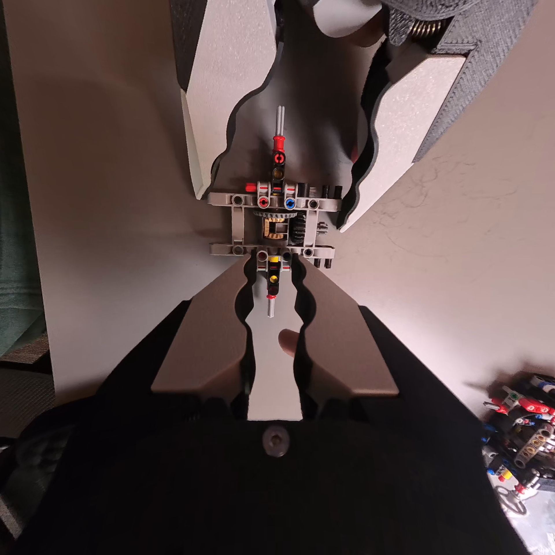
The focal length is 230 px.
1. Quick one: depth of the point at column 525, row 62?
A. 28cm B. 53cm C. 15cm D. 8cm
C
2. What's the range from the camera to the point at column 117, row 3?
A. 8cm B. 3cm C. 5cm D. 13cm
D
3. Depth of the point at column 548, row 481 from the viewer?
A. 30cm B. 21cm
B
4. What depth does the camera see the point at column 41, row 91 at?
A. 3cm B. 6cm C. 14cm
C
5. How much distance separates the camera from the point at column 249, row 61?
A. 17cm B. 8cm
B
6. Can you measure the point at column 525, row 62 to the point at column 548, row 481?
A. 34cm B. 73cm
A
